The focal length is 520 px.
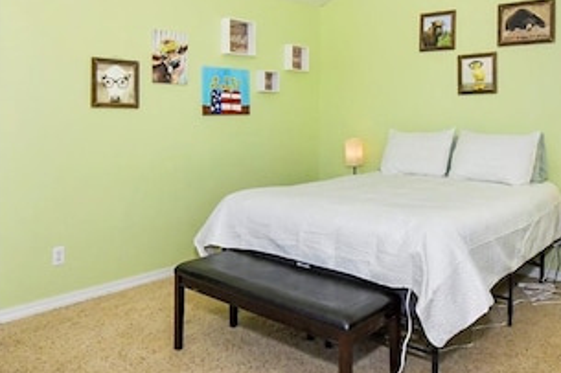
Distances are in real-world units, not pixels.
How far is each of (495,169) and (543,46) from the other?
1037 mm

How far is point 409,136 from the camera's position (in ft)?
13.9

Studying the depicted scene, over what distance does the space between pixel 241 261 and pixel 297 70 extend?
255 cm

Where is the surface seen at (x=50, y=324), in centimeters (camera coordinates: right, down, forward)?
(-133, 79, 339)

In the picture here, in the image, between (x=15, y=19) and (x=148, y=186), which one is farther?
(x=148, y=186)

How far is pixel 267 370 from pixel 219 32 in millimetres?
2729

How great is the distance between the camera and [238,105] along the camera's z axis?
450 centimetres

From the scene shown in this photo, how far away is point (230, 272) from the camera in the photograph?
2.73 m

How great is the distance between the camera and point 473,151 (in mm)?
3791

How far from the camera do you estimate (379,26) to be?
4.64 m

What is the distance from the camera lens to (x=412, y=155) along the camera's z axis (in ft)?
13.5

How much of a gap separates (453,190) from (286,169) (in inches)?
78.9

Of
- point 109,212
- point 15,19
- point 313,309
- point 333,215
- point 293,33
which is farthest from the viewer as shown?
point 293,33

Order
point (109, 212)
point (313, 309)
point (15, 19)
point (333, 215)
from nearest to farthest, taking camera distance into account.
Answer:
point (313, 309) < point (333, 215) < point (15, 19) < point (109, 212)

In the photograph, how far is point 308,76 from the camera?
5.08 meters

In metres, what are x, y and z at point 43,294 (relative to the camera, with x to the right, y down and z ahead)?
(-1.48, 0.66, 3.62)

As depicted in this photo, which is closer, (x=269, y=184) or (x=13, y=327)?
(x=13, y=327)

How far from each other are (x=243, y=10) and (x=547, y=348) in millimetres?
3385

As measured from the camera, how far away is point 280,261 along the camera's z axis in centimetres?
290

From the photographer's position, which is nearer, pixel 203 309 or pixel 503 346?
pixel 503 346

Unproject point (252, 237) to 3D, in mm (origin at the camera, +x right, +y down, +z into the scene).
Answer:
(-138, 278, 3074)

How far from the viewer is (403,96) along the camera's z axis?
14.9 ft

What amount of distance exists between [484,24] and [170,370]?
131 inches
